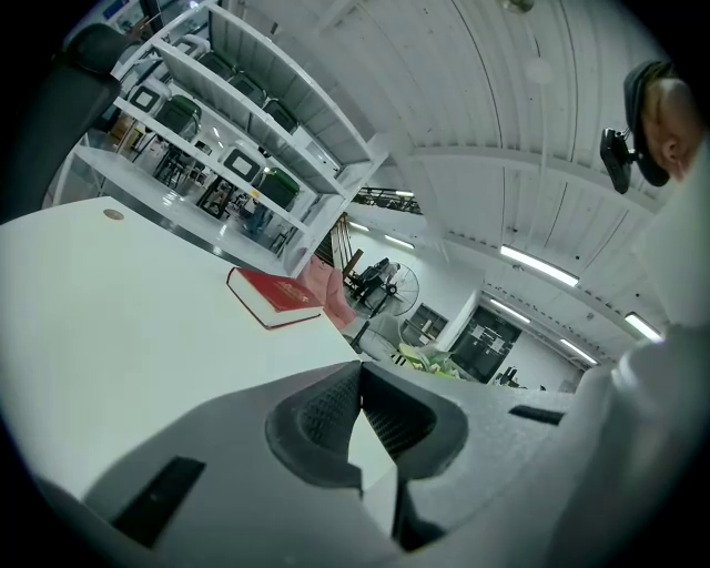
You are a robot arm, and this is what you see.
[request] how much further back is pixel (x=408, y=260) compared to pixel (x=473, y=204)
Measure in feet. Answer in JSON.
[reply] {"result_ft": 9}
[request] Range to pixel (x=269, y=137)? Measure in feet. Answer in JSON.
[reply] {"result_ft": 3}
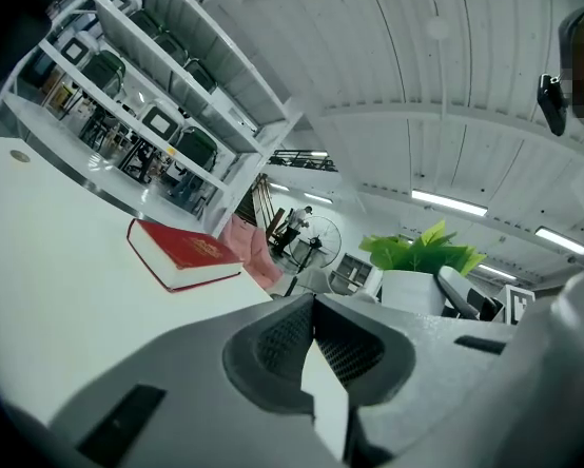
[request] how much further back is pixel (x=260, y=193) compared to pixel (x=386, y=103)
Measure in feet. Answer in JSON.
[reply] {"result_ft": 12}
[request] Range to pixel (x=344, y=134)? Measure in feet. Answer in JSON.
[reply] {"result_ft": 7}
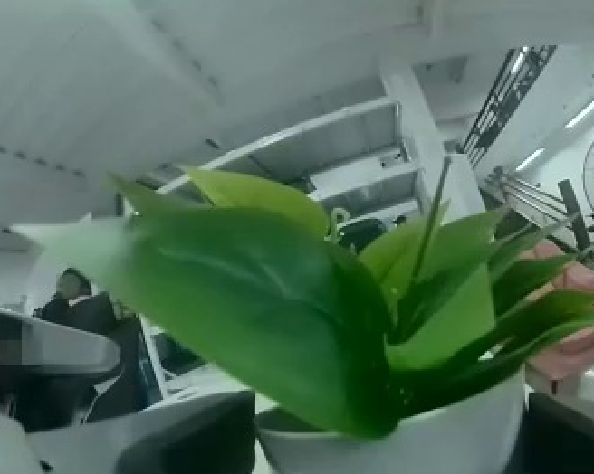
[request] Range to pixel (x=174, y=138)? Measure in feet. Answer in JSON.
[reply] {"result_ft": 9}
